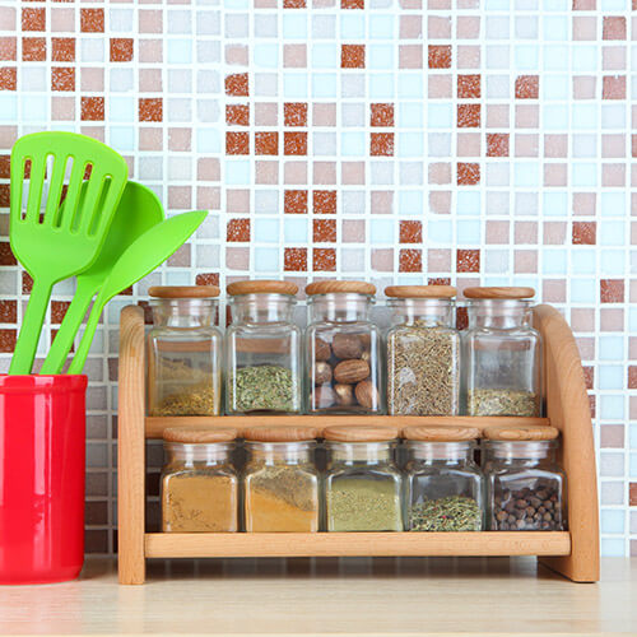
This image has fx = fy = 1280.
**Question:** Planning a pinch grasp on the jar with whole nutmeg at <343, 349>: how wide is it (centimeters)? Round it. Don't use digits.
**Answer:** Six centimetres

**Question:** teleop here, will the green slotted spatula at <57, 222> fit between the pads at 3 centimetres open?
**Answer:** No

**Question:** Width across the glass spice jar at <263, 349>, please. [centimeters] Round it. Don't use digits.
**Answer:** Six centimetres

**Question:** Longest visible extent of the glass spice jar at <263, 349> (centimeters)? Round it. Don't use digits.
**Answer:** Ten centimetres

**Question:** Whats the length of the jar with whole nutmeg at <343, 349>
[centimeters] Round it. Don't use digits.
**Answer:** Ten centimetres

